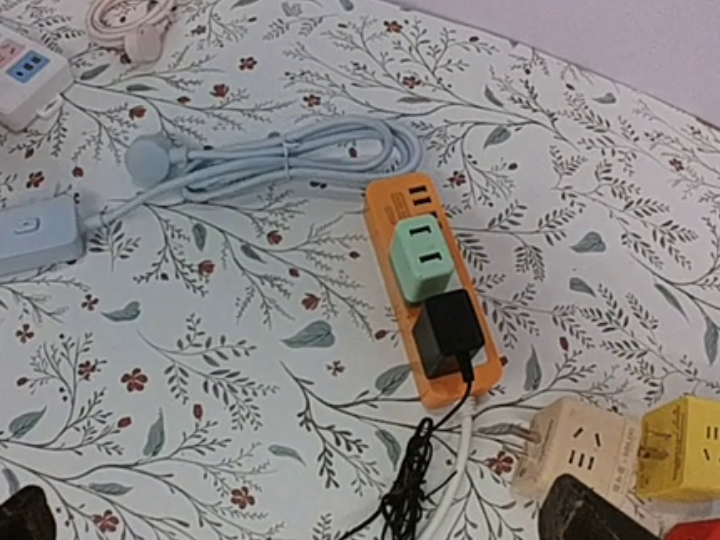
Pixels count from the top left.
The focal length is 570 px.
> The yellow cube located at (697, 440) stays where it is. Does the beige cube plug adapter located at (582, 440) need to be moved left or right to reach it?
right
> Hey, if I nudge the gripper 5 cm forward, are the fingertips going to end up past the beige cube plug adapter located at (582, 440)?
no
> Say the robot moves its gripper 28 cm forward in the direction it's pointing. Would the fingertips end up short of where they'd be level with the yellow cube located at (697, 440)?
no
